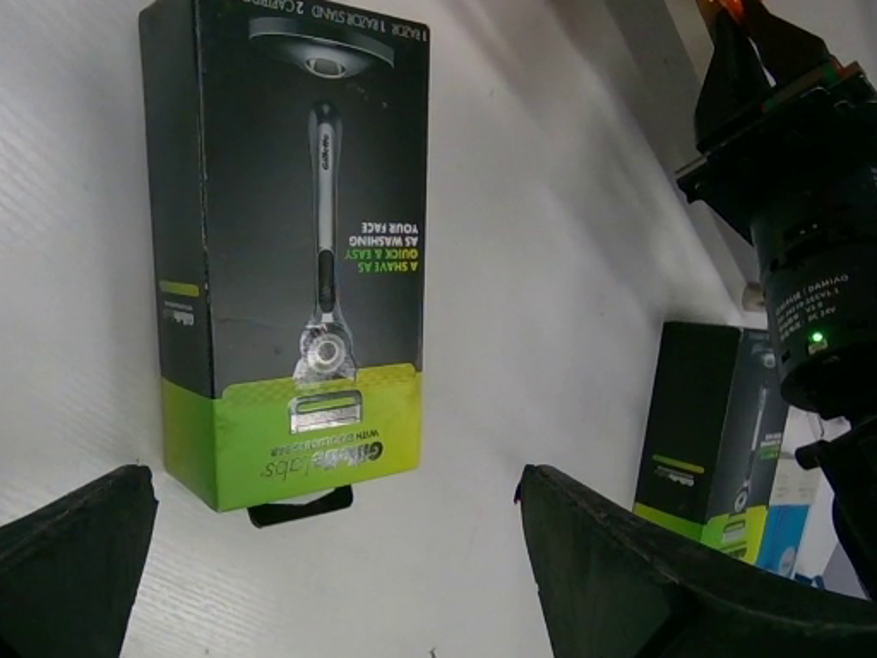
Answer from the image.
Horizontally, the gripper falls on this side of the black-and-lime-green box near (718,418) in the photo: left
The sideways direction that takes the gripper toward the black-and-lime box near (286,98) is left.
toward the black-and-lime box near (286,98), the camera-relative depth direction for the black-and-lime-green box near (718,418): closer
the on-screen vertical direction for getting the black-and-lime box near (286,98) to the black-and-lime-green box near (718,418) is down
